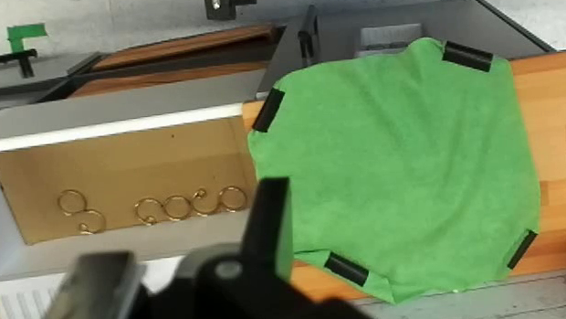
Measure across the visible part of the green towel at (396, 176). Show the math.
True span ≈ 27.6 cm
Edges: (367, 57), (425, 292)
Apparent span = sqrt((425 - 367)^2 + (292 - 57)^2) = 242 px
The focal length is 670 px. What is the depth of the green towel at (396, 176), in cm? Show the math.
Distance = focal length * true span / apparent span = 670 * 27.6 / 242 = 76.4 cm
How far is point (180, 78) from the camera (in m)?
1.00
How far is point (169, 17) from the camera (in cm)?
128.4
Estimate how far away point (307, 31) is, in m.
0.98
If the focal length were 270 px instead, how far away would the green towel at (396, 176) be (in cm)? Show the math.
Distance = focal length * true span / apparent span = 270 * 27.6 / 242 = 30.8 cm
